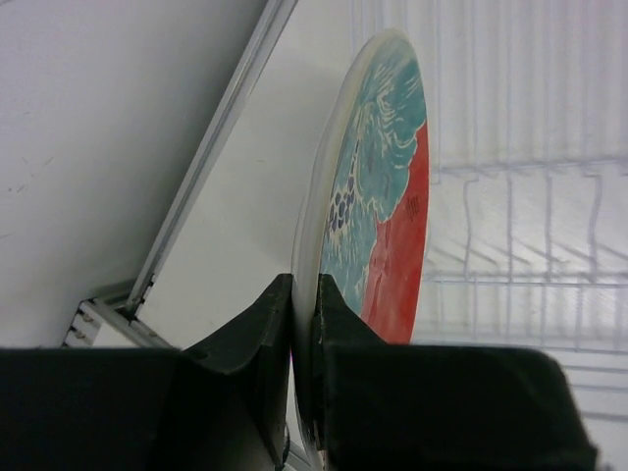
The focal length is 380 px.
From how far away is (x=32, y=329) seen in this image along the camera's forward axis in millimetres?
507

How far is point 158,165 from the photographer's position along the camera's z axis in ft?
1.75

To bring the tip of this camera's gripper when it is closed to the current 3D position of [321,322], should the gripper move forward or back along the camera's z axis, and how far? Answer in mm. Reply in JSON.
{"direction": "back", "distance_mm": 55}

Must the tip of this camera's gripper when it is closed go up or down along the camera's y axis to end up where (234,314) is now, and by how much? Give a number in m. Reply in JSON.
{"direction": "down", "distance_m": 0.075}

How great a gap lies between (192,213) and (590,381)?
1.530 feet

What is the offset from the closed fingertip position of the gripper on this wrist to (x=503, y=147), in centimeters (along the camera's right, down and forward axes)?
(18.7, -10.7, 21.9)

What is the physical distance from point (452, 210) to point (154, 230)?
45.6cm

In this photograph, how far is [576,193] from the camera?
356 millimetres

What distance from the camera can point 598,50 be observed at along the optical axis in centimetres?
34.0

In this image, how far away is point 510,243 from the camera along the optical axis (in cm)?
37.5

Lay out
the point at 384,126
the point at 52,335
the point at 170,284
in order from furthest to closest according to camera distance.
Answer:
1. the point at 52,335
2. the point at 170,284
3. the point at 384,126

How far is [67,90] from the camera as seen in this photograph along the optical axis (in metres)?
0.37

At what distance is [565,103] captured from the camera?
351mm

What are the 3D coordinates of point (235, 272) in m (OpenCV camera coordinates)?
(-0.099, 0.038, 0.467)

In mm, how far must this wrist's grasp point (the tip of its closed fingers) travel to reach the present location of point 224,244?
336

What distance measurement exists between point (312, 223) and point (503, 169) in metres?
0.32

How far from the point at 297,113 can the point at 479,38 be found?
195mm

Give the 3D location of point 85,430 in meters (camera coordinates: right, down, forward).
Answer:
(-0.019, 0.015, 0.031)

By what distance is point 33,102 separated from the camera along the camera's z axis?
0.35 m

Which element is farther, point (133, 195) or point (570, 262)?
point (133, 195)

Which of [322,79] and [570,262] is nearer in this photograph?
[570,262]

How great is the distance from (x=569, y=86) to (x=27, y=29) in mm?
474

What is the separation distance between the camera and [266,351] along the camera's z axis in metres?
0.08

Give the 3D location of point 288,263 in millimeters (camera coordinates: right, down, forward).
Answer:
(-32, 26, 445)

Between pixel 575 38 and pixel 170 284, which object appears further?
pixel 170 284

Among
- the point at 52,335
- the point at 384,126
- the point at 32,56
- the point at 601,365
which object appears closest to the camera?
the point at 384,126

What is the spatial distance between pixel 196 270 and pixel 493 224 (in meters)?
0.35
